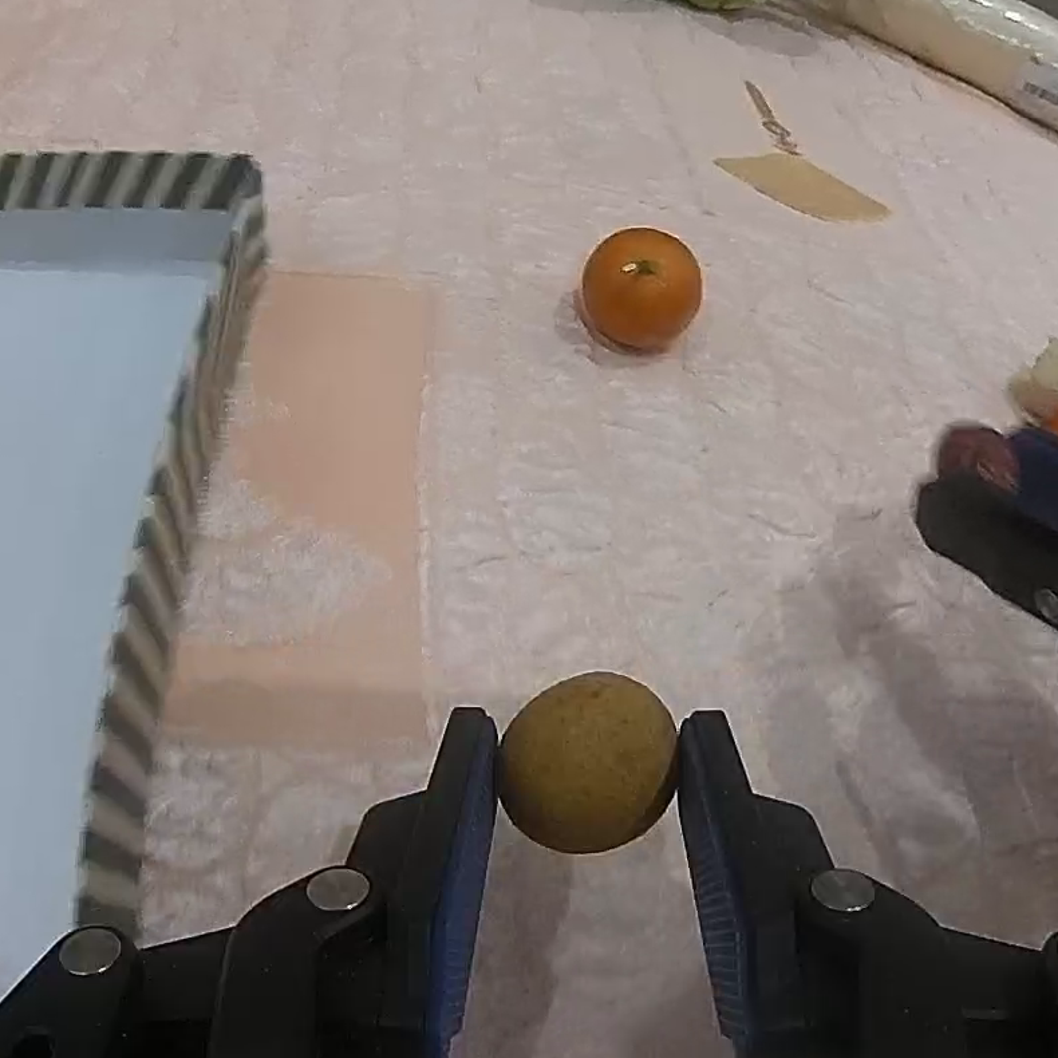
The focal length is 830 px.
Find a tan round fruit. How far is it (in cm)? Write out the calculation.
Position in the image: (589, 753)
Edges: (587, 674), (587, 852)
Size in the image = 852 − 674 = 178 px
True size ≈ 2.6 cm
Distance = focal length × true size ÷ size in the image = 830 × 2.6 ÷ 178 = 12.1 cm
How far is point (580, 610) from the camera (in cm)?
18.4
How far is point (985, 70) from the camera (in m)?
0.393
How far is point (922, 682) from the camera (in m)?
0.195
